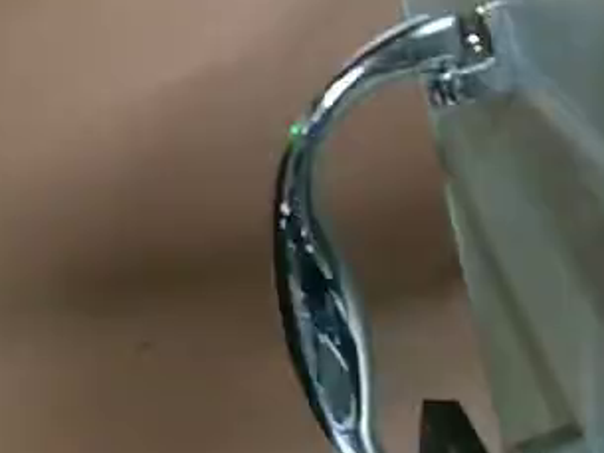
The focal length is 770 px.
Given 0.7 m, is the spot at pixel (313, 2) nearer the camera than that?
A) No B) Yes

B

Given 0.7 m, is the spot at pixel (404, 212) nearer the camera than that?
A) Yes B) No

A

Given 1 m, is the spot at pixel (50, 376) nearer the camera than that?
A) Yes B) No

A

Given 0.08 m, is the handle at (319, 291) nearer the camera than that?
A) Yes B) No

B

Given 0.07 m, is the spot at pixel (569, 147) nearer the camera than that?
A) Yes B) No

B

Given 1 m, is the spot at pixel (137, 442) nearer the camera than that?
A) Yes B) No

A

